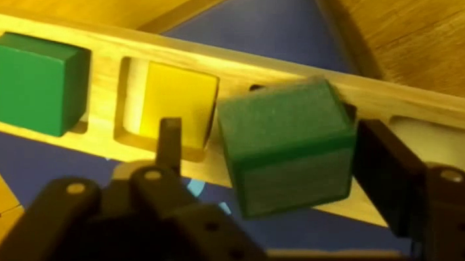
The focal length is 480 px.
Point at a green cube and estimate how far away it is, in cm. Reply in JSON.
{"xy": [286, 147], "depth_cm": 15.0}
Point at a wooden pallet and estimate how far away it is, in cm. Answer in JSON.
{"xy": [457, 101], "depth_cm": 16.9}
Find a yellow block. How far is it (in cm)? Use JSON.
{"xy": [181, 101], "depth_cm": 18.8}
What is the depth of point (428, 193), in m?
0.113
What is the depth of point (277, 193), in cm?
15.8
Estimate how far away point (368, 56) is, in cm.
29.8
